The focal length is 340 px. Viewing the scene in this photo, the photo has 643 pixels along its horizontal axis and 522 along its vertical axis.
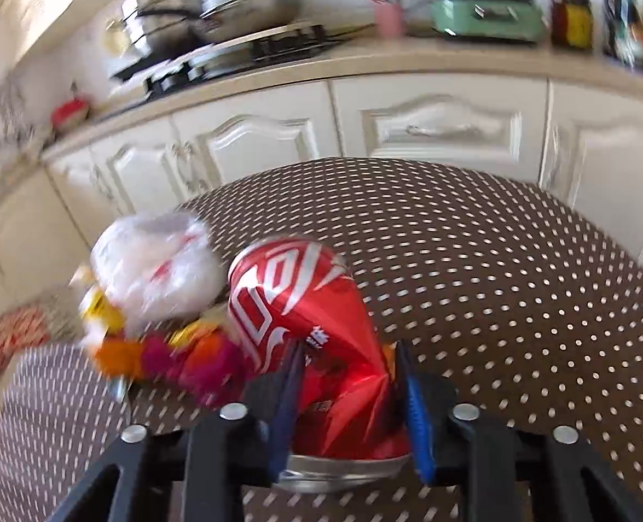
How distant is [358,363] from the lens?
0.349ft

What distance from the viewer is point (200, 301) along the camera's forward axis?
216 millimetres

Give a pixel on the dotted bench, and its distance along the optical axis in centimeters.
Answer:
(512,282), 19.4 centimeters

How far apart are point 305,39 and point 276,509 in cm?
96.9

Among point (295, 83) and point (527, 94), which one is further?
point (295, 83)

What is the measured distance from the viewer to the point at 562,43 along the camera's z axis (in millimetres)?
528

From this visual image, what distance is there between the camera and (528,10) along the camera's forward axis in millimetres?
430

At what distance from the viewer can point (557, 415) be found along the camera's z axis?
0.409 ft

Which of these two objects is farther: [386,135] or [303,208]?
[386,135]

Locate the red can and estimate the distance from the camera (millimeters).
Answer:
(303, 320), 111 millimeters

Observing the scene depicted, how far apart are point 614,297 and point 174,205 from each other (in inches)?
39.42

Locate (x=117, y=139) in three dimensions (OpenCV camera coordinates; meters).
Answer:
(-0.591, -0.346, 0.799)

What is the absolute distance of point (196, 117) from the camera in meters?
0.691

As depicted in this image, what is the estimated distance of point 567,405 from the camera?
0.126 meters

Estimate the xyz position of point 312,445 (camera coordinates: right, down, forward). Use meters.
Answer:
(-0.004, 0.063, 0.105)

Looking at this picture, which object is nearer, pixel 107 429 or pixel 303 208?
pixel 107 429

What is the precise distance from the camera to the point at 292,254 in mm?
131

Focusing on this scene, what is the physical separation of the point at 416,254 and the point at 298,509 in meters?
0.179

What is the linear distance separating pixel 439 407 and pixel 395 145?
60.7 cm
